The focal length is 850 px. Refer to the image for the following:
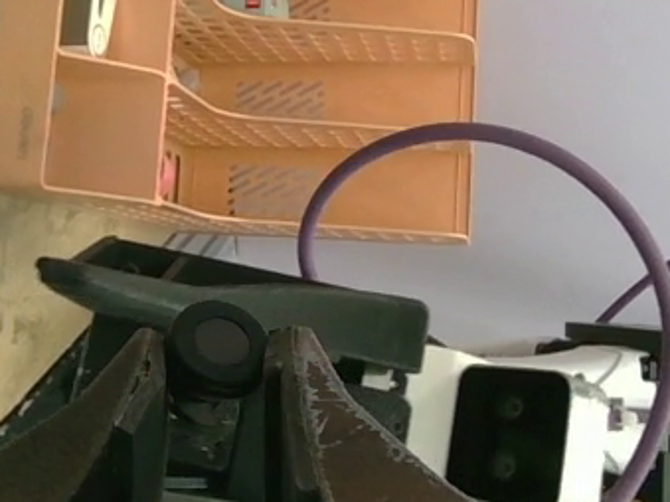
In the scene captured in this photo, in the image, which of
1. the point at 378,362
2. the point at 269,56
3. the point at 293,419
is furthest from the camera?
the point at 269,56

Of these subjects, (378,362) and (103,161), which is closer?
(378,362)

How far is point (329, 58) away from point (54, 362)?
14.15 inches

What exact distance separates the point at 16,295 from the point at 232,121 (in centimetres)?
22.8

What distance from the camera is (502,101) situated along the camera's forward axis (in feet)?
2.757

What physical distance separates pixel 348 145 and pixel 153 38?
256mm

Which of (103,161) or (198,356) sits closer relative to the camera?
(198,356)

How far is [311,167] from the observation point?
2.533 feet

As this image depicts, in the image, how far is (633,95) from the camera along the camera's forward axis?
0.816 metres

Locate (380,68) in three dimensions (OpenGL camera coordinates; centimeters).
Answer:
(4.0, 16.6, -76.5)

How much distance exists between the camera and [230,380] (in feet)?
0.426

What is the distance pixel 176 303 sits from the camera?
199 mm

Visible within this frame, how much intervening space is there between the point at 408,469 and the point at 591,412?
0.194m

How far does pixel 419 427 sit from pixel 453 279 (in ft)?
2.144

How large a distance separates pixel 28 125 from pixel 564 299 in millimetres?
605

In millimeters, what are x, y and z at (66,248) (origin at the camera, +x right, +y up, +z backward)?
(-193, 3, -596)

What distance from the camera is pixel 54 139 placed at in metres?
0.530

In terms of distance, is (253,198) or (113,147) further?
(253,198)

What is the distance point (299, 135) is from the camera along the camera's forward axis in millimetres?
735

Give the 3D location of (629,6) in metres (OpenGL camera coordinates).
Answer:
(0.269, 0.225, -0.786)

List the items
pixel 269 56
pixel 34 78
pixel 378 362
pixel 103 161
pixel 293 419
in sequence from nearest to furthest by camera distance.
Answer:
pixel 293 419
pixel 378 362
pixel 34 78
pixel 103 161
pixel 269 56

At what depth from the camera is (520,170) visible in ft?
2.828

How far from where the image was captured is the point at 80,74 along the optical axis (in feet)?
1.698
